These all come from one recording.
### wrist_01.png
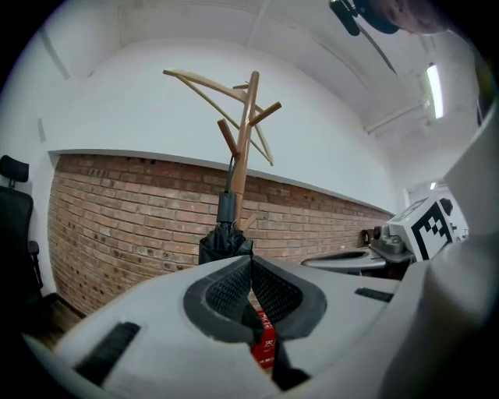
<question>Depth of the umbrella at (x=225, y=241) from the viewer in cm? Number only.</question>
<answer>16.9</answer>
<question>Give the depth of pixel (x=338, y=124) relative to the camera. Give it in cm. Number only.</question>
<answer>91.7</answer>
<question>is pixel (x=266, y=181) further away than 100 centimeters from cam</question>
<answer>No</answer>
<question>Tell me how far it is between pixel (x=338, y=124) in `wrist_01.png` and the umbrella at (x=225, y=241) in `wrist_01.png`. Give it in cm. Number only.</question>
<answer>145.6</answer>
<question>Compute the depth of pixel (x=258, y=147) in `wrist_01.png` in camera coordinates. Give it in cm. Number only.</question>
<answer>37.9</answer>
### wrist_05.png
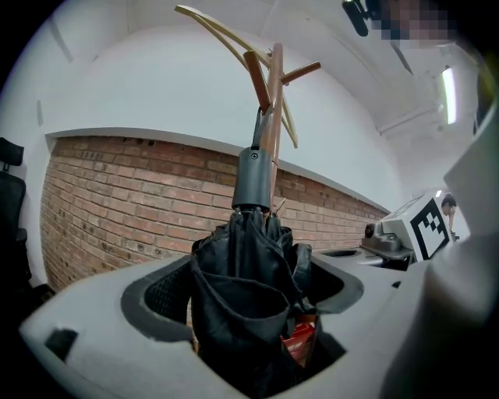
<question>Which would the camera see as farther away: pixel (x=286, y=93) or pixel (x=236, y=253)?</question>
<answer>pixel (x=286, y=93)</answer>
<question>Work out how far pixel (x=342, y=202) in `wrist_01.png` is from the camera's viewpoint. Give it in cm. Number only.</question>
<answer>101.8</answer>
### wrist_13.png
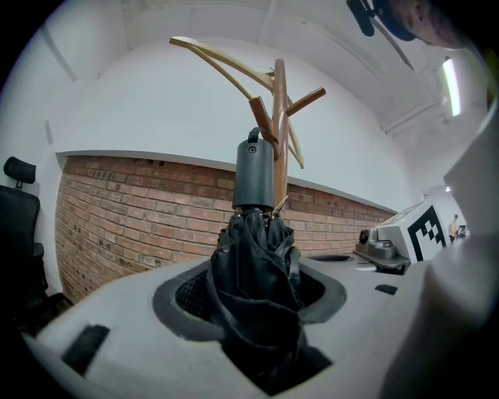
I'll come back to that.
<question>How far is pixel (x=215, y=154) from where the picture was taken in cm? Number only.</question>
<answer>46.0</answer>
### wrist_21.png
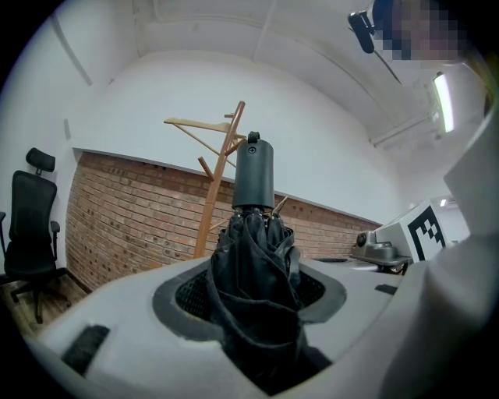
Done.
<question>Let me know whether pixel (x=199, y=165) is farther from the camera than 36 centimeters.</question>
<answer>Yes</answer>
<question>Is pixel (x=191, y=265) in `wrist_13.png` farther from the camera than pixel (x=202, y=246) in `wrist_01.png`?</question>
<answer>No</answer>
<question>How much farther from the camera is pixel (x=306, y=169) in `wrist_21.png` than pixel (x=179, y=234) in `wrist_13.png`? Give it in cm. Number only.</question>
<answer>32.7</answer>
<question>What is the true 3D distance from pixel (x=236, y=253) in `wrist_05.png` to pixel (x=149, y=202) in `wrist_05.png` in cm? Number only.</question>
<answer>58.2</answer>
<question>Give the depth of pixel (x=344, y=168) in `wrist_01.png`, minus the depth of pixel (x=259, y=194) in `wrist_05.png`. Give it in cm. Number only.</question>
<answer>74.6</answer>
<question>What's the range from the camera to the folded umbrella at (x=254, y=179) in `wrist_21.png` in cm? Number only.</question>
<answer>9.9</answer>
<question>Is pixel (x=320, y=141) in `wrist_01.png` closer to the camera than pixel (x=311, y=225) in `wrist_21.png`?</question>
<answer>Yes</answer>
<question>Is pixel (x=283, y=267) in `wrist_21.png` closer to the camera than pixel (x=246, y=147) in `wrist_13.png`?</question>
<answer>Yes</answer>
